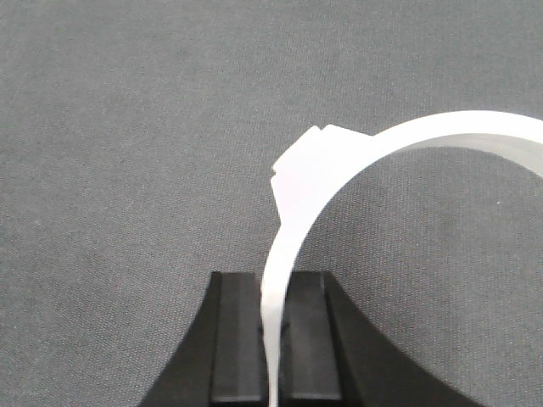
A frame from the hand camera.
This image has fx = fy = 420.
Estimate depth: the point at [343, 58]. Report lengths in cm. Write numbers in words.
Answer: Forty centimetres
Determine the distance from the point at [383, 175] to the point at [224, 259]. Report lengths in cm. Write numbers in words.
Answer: Fifteen centimetres
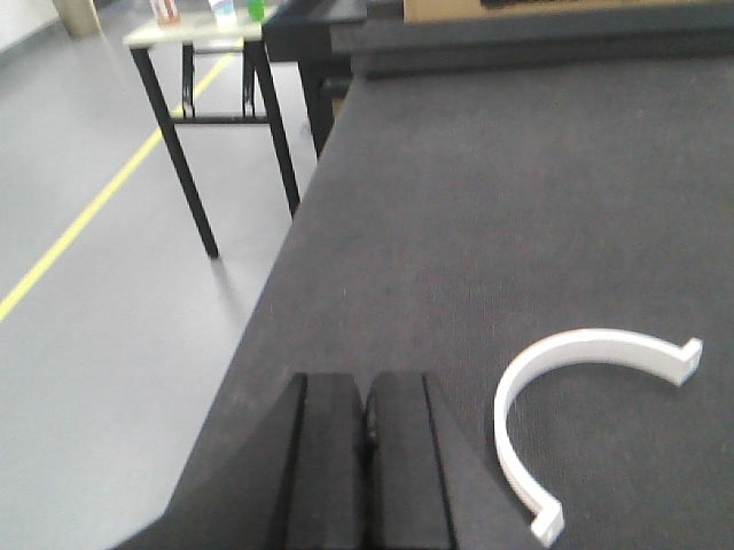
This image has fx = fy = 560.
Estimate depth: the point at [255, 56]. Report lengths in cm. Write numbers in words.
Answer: One hundred fifty-eight centimetres
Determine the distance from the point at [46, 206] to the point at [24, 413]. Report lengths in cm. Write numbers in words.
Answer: One hundred twenty-nine centimetres
